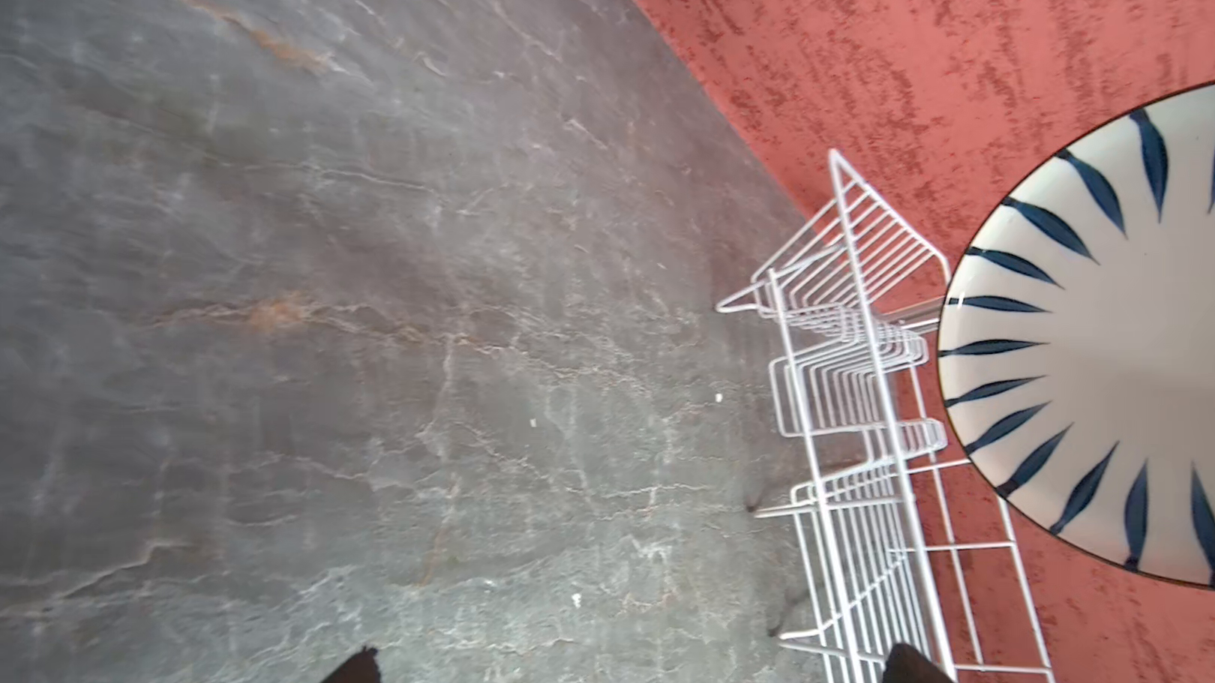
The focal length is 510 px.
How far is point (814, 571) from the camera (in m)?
0.423
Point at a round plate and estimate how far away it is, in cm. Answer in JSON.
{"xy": [1150, 329], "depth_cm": 24.3}
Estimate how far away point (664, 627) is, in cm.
27.8
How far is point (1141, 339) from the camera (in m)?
0.245
